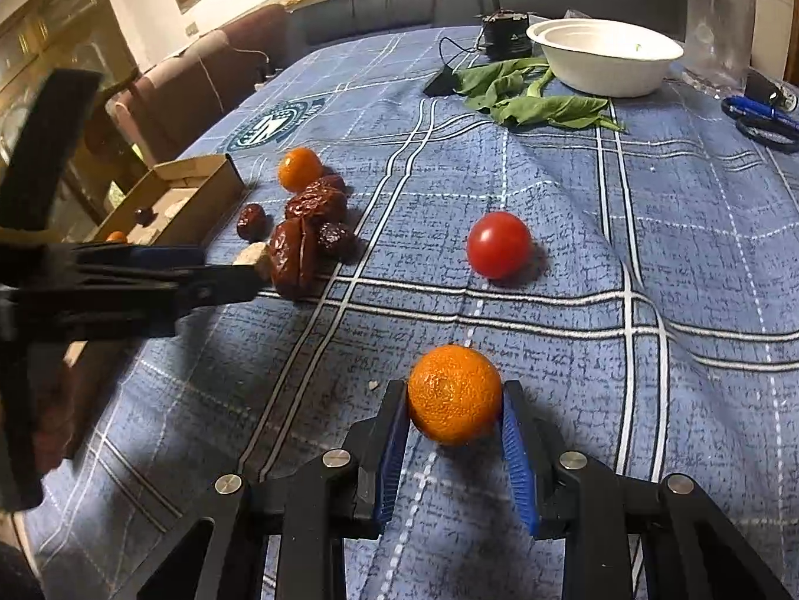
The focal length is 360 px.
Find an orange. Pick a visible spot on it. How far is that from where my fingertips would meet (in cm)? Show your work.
Where the fingertips would meet: at (452, 397), depth ≈ 12.9 cm
Orange: at (454, 386), depth ≈ 10.6 cm
Forward = object depth - fingertip depth = 10.6 - 12.9 = -2.3 cm
Right of the fingertips ≈ 0.0 cm
Down from the fingertips ≈ -1.0 cm
Distance = sqrt(forward^2 + right^2 + down^2) = sqrt((-2.3)^2 + 0.0^2 + (-1.0)^2) = 2.5 cm
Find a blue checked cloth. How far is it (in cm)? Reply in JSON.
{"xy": [680, 327], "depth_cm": 13.5}
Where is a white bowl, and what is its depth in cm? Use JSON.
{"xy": [605, 58], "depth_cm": 21.5}
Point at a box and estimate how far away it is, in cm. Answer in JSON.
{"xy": [169, 186], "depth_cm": 33.5}
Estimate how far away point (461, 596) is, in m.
0.092
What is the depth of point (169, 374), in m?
0.172
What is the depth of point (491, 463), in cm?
12.1
